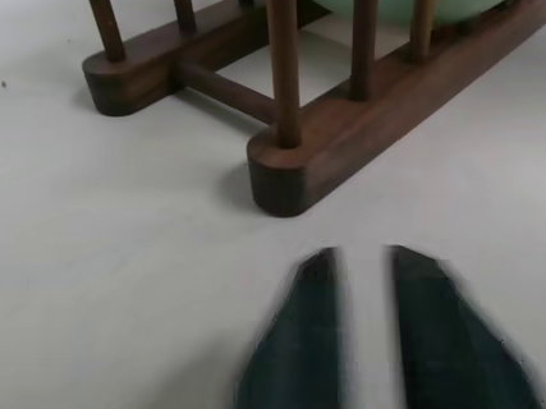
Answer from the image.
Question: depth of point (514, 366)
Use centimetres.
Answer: approximately 6.4 centimetres

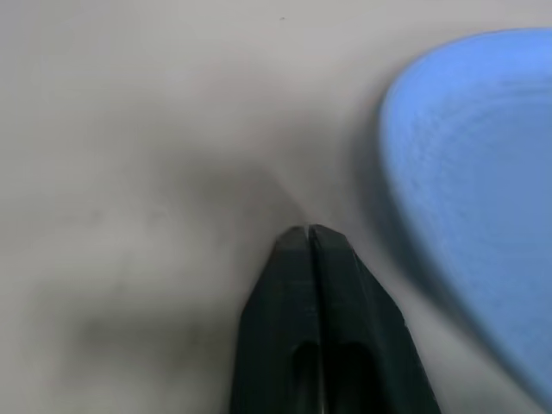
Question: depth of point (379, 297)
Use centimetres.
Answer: approximately 6.7 centimetres

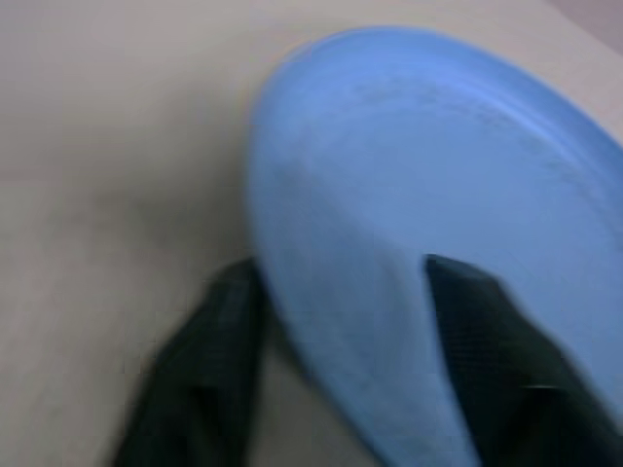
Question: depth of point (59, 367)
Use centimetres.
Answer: approximately 8.6 centimetres

